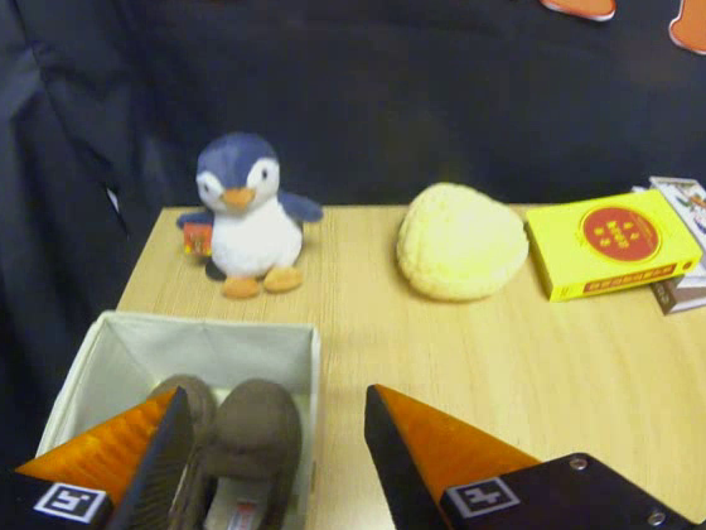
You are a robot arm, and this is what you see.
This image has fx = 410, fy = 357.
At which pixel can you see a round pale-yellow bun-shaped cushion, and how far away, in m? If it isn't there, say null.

(463, 242), 0.49 m

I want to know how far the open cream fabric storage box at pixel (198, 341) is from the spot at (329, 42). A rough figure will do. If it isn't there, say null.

0.54 m

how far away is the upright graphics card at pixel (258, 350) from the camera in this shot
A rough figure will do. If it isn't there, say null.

null

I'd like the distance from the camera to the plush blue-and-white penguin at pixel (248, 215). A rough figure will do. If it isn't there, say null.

0.49 m

